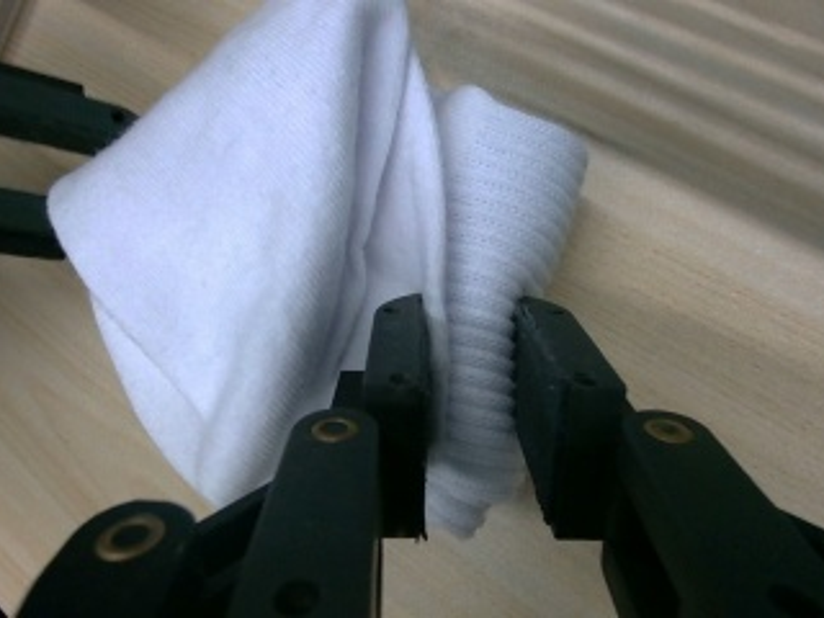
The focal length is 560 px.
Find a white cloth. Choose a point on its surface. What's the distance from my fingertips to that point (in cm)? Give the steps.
Where the fingertips would meet: at (463, 340), depth ≈ 11.2 cm
White cloth: at (305, 196), depth ≈ 8.4 cm
Ahead = object depth - fingertip depth = 8.4 - 11.2 = -2.8 cm
Right of the fingertips ≈ -2.6 cm
Down from the fingertips ≈ -2.3 cm
Distance = √(ahead² + right² + down²) = √((-2.8)² + (-2.6)² + (-2.3)²) = 4.5 cm
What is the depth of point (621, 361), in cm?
11.8
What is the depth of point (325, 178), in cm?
8.3
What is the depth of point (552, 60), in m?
0.13
